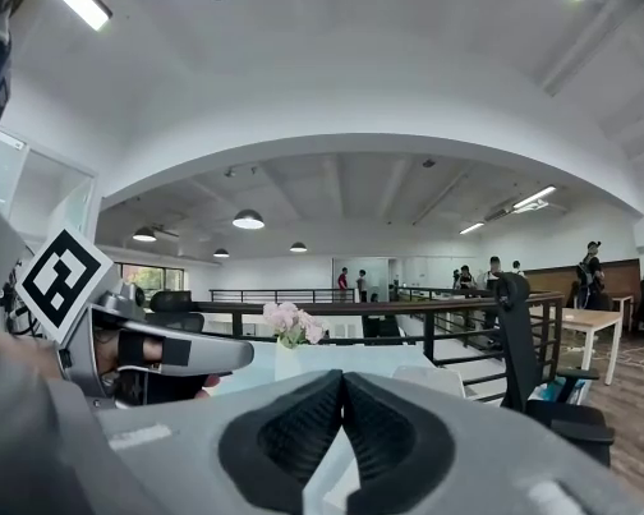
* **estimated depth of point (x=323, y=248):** 5.1 meters
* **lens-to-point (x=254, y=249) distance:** 5.4 meters
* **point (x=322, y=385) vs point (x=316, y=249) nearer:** point (x=322, y=385)
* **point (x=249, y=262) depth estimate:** 5.4 meters
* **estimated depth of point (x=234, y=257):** 5.5 meters
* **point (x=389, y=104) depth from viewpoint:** 1.3 meters
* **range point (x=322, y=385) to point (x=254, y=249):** 5.7 meters
